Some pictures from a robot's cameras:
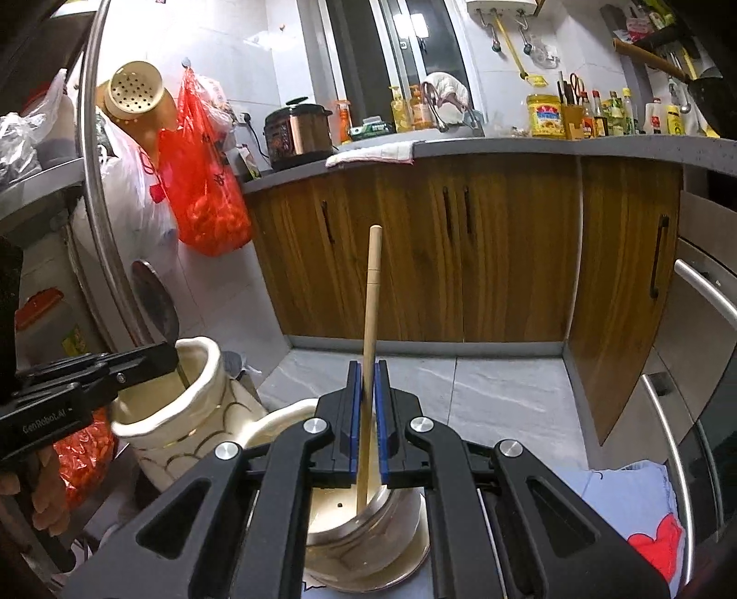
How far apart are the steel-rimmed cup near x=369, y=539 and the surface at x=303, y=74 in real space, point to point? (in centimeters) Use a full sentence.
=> The vector from the steel-rimmed cup near x=369, y=539 to the surface at x=303, y=74 has a length of 159.8 centimetres.
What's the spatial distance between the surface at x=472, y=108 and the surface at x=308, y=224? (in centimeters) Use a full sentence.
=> The direct distance between the surface at x=472, y=108 and the surface at x=308, y=224 works out to 93.1 centimetres.
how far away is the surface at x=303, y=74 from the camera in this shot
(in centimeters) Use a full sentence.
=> The surface at x=303, y=74 sits 105.3 centimetres from the camera.
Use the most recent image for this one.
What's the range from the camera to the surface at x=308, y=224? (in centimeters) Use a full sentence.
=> Seen from the camera, the surface at x=308, y=224 lies at a depth of 97.2 centimetres.
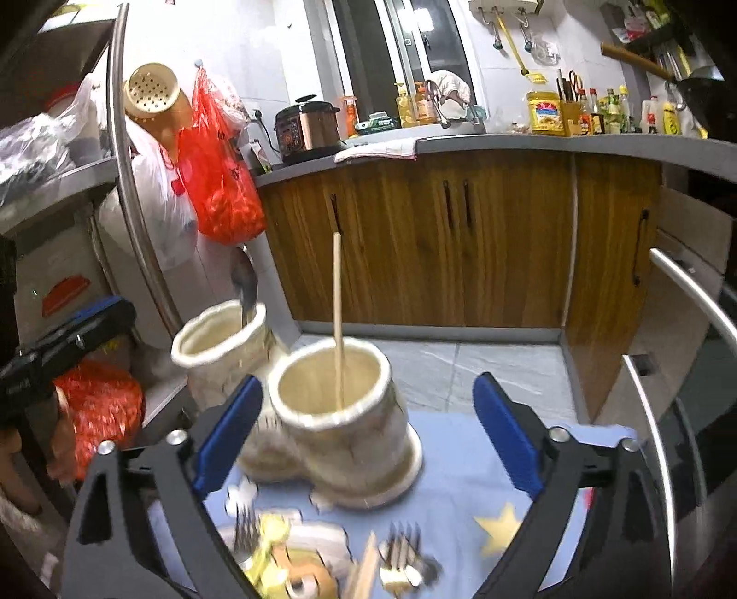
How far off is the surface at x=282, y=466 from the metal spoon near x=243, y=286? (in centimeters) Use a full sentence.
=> The 3D distance between the metal spoon near x=243, y=286 and the surface at x=282, y=466 comes to 15.9 centimetres.
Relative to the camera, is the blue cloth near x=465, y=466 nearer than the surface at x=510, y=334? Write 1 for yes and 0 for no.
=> 1
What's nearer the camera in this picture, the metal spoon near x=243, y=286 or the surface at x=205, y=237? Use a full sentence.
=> Comparing the metal spoon near x=243, y=286 with the surface at x=205, y=237, the nearer to the camera is the metal spoon near x=243, y=286.
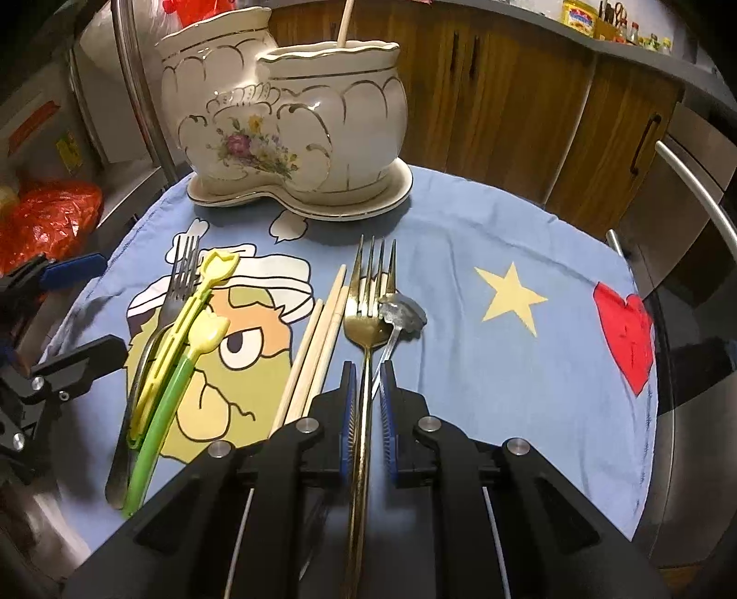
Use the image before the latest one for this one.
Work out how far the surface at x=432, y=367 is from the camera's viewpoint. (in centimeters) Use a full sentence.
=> In camera coordinates, the surface at x=432, y=367 has a depth of 104.6 centimetres.
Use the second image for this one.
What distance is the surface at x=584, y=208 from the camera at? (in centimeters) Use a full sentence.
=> Looking through the camera, the surface at x=584, y=208 is about 61.6 centimetres away.
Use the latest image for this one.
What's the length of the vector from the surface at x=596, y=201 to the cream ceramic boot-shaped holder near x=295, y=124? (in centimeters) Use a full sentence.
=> The Euclidean distance from the surface at x=596, y=201 to the cream ceramic boot-shaped holder near x=295, y=124 measures 71.9 centimetres.
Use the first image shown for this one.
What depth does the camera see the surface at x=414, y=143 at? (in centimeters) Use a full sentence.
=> The surface at x=414, y=143 sits 71.3 centimetres from the camera.
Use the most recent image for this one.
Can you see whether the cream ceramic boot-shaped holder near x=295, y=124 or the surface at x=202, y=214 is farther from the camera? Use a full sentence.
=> Of the cream ceramic boot-shaped holder near x=295, y=124 and the surface at x=202, y=214, the more distant from the viewpoint is the surface at x=202, y=214.
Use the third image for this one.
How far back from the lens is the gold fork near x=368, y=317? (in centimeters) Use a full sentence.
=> The camera sees the gold fork near x=368, y=317 at a depth of 14.6 centimetres.
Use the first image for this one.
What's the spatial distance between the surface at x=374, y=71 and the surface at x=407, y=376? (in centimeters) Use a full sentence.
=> Between the surface at x=374, y=71 and the surface at x=407, y=376, the distance is 157.1 centimetres.
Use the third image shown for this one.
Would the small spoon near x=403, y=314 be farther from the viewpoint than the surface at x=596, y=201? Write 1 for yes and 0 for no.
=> 0
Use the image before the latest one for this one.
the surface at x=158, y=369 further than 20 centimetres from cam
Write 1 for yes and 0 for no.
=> 1
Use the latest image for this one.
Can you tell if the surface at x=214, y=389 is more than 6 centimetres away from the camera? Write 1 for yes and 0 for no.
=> 1
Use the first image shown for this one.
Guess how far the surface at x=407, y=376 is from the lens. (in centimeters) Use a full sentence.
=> From the lens, the surface at x=407, y=376 is about 103.7 centimetres away.
